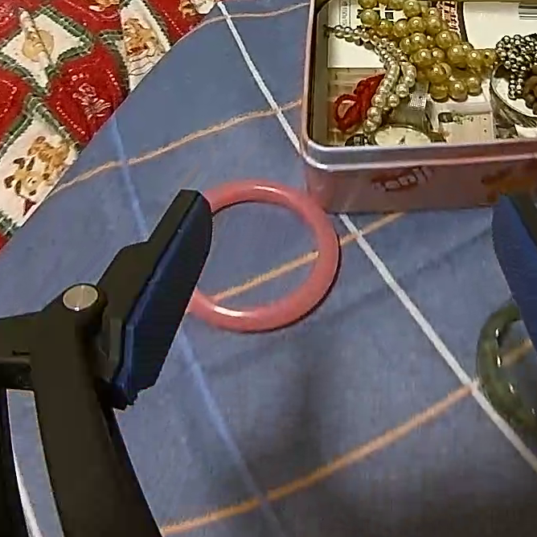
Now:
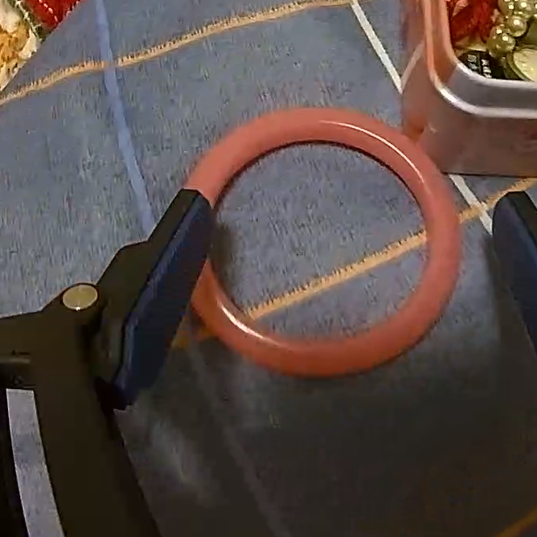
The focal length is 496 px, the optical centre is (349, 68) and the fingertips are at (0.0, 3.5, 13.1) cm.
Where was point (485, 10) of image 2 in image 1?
[364, 105]
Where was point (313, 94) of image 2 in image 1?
[252, 171]
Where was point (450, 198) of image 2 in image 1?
[334, 229]
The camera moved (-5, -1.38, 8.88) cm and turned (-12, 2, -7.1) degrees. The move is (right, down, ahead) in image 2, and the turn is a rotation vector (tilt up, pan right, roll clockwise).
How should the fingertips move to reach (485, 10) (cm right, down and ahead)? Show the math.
Same point in image 1: (364, 105)
Lens distortion: small
With the camera's turn undone = (364, 105) rotated by (12, -2, 7.1) degrees = (348, 1)
Parallax in x = 348 - 485 = -137 px
Pixels from centre = 348 - 349 = -1 px
Depth = (focal length · move right - pixels from centre · move ahead) / parallax = (496 · (-5) - (-1) · 8.88) / (-137) = (-2480 - (-8.88)) / (-137) = -2471.12 / (-137) = 18.0 cm
Right of the camera ≈ 5.1 cm
Down from the camera ≈ -2.2 cm
Offset = (right, down, depth) - fingertips = (5.1, -2.2, 18.0) - (0.0, 3.5, 13.1) = (5.1, -5.7, 4.9) cm
Is that point where the fingertips would close? no
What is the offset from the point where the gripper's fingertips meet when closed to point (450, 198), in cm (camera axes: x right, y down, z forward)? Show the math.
Same point in image 1: (334, 229)
Lens distortion: small
With the camera's turn undone = (334, 229) rotated by (12, -2, 7.1) degrees = (305, 116)
Parallax in x = 305 - 450 = -145 px
Pixels from centre = 305 - 349 = -44 px
Depth = (focal length · move right - pixels from centre · move ahead) / parallax = (496 · (-5) - (-44) · 8.88) / (-145) = (-2480 - (-390.72)) / (-145) = -2089.28 / (-145) = 14.4 cm
Right of the camera = (x - centre x) · depth / focal length = (450 - 349) · 14.4 / 496 = 2.9 cm
Down from the camera = (y - centre y) · depth / focal length = (198 - 68) · 14.4 / 496 = 3.8 cm
Offset = (right, down, depth) - fingertips = (2.9, 3.8, 14.4) - (0.0, 3.5, 13.1) = (2.9, 0.3, 1.3) cm
Is that point where the fingertips would close? maybe
